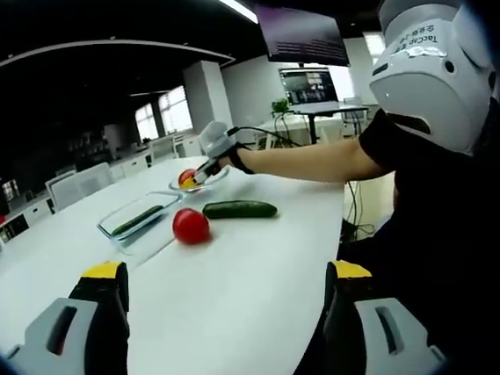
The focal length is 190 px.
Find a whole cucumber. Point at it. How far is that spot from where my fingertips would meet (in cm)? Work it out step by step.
Where the fingertips would meet: at (221, 243), depth ~ 12.4 cm
Whole cucumber: at (240, 211), depth ~ 36.1 cm
Ahead = object depth - fingertip depth = 36.1 - 12.4 = 23.7 cm
Right of the fingertips ~ 3.3 cm
Down from the fingertips ~ 2.7 cm
Straight-line distance = sqrt(ahead**2 + right**2 + down**2) = sqrt(23.7**2 + 3.3**2 + 2.7**2) = 24.1 cm
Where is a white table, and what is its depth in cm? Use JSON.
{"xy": [236, 284], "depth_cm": 20.7}
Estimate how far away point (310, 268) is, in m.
0.20
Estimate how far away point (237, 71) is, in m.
4.54
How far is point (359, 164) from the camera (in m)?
0.32
